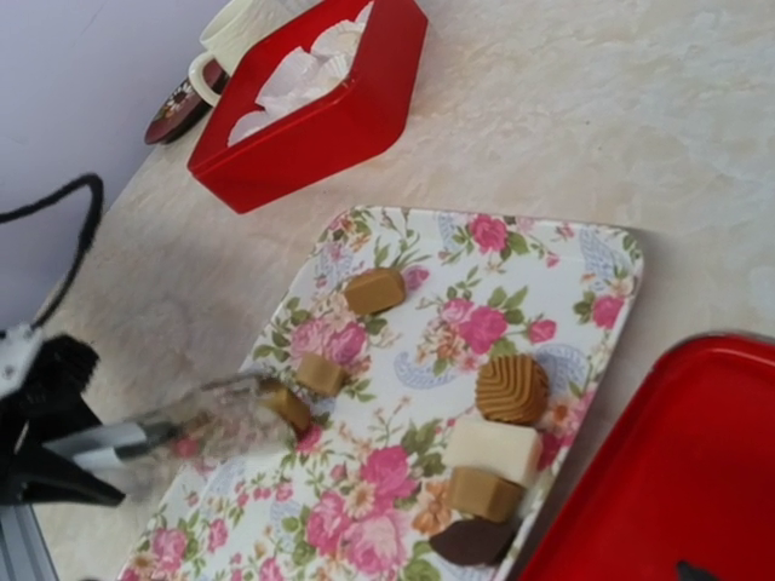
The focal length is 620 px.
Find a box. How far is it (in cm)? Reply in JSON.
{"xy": [320, 128], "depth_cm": 42.2}
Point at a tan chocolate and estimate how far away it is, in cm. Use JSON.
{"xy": [288, 404], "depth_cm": 30.5}
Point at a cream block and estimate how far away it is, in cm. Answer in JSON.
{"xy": [495, 448], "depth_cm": 22.7}
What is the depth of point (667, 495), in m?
0.20
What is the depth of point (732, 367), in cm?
20.4
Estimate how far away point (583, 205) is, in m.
0.29
